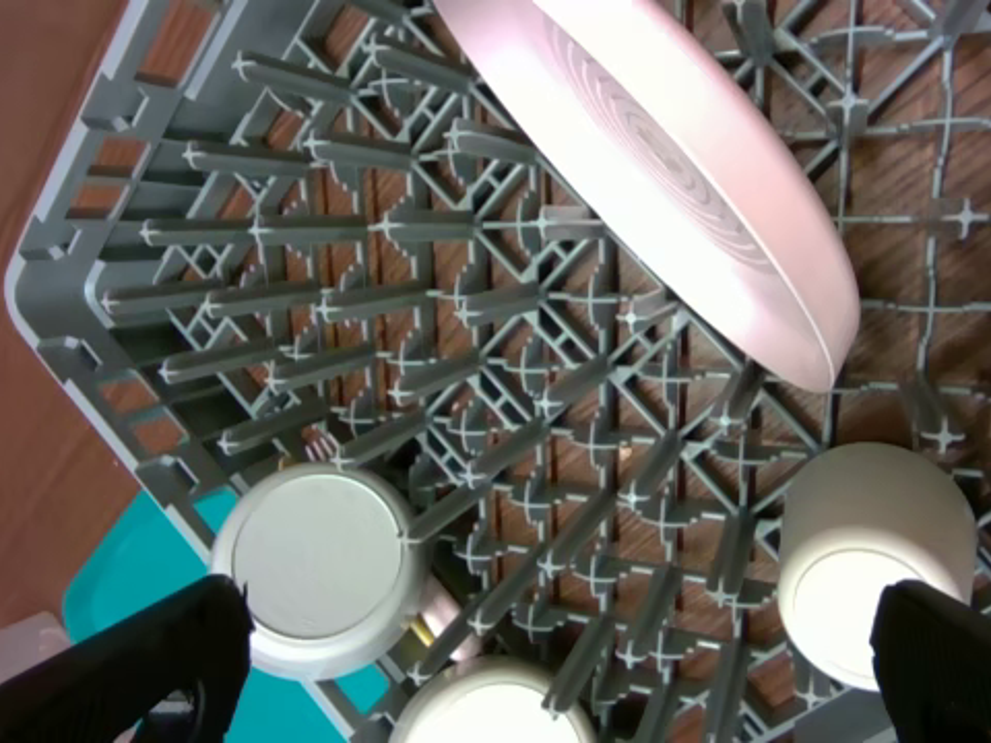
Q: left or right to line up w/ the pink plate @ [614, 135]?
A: Right
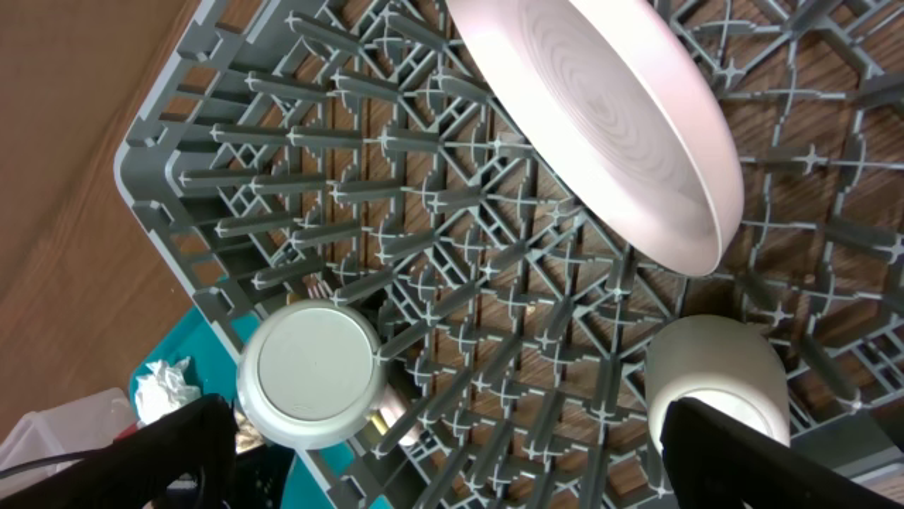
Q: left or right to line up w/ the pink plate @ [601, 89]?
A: Right
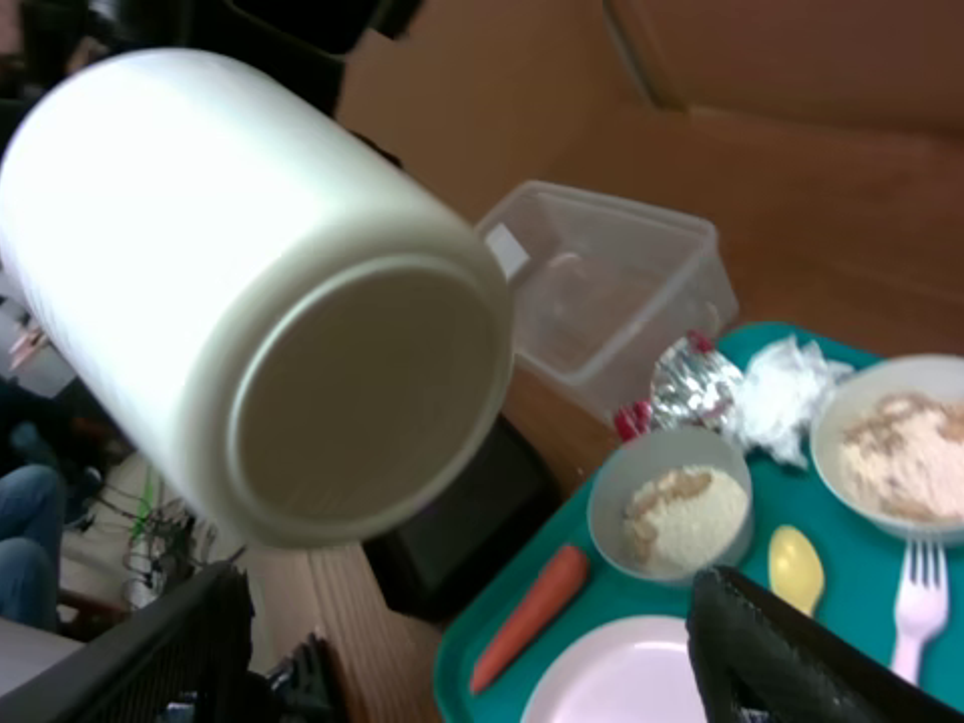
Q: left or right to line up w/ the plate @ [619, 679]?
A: Right
